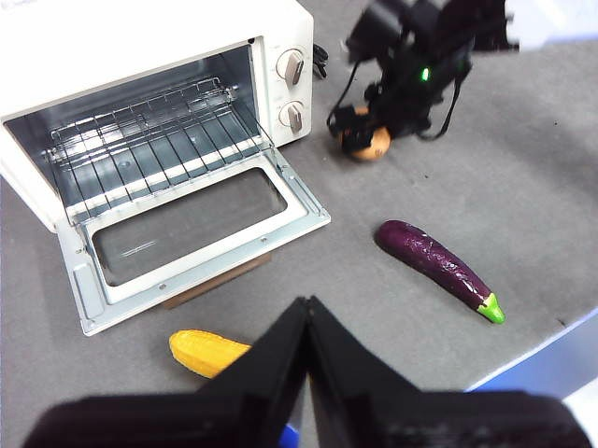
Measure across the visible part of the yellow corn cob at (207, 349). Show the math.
Physical size ≈ 4.2 cm
Edges: (199, 374), (213, 333)
Size in the image = √((213 − 199)² + (374 − 333)²) = 43 px
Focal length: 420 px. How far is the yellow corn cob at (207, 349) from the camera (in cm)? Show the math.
Distance = focal length × physical size / size in the image = 420 × 4.2 / 43 = 41.0 cm
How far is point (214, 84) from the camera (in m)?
0.649
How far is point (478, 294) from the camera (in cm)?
47.5
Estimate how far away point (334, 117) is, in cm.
58.3
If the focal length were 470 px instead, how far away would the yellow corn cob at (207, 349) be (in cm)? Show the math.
Distance = focal length × physical size / size in the image = 470 × 4.2 / 43 = 45.9 cm
